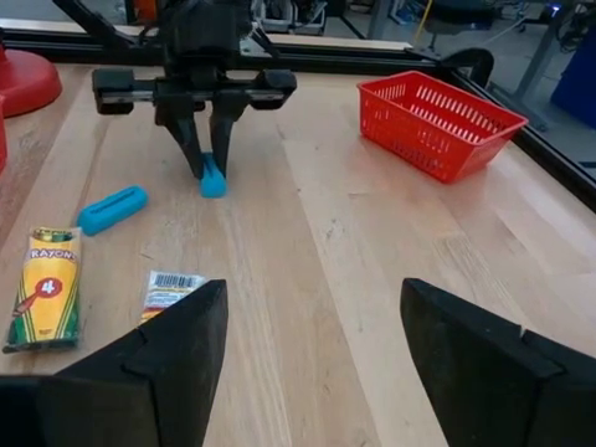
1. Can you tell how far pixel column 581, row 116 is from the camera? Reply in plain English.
About 112.9 inches.
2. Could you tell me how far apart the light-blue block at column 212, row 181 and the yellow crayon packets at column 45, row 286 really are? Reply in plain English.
It comes to 6.4 inches.
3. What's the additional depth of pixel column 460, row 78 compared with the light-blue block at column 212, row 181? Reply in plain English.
Close to 11.3 inches.
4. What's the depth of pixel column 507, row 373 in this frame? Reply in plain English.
The depth is 2.7 inches.
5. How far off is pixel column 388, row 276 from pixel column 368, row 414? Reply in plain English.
Somewhere around 4.4 inches.
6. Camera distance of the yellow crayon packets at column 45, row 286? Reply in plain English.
About 9.3 inches.
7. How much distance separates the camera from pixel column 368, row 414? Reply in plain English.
Approximately 9.0 inches.
